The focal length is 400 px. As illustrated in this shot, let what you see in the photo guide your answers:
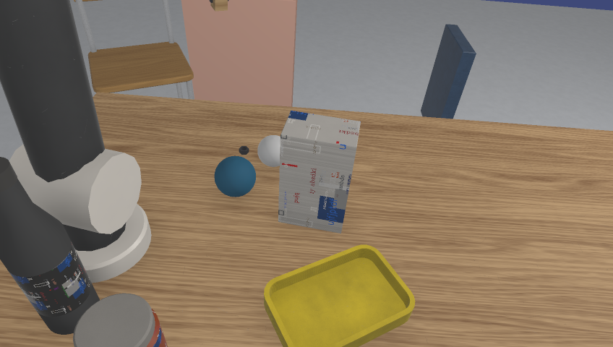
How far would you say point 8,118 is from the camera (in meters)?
2.30

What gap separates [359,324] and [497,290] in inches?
8.17

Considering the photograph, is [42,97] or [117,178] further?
[117,178]

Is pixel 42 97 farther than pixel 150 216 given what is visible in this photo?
No

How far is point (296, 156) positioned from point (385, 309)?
0.757 ft

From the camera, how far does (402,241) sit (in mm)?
611

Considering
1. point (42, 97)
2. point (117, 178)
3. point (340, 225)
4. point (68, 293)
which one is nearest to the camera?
point (42, 97)

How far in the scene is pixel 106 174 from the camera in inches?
18.08

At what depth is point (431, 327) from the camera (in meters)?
0.51

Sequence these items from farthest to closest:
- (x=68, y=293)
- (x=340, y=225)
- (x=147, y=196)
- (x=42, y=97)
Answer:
(x=147, y=196)
(x=340, y=225)
(x=68, y=293)
(x=42, y=97)

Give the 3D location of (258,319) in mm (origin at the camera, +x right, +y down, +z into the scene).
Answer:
(-60, 183, 500)

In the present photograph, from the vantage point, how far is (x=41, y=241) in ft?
1.26

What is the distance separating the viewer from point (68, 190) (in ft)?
1.45

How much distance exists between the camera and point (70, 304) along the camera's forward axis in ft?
1.46

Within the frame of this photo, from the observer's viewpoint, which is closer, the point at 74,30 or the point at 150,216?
the point at 74,30

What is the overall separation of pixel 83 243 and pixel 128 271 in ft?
0.23

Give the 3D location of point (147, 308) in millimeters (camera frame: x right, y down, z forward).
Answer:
(-147, 125, 372)

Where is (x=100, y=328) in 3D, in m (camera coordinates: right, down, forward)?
(-0.183, 0.137, 0.354)

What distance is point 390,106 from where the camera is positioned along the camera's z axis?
267.6 cm

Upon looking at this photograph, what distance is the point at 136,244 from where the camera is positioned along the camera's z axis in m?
0.54

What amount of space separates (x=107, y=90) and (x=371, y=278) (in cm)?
161.9

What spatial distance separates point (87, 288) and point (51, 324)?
5.5 cm

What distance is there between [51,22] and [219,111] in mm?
490
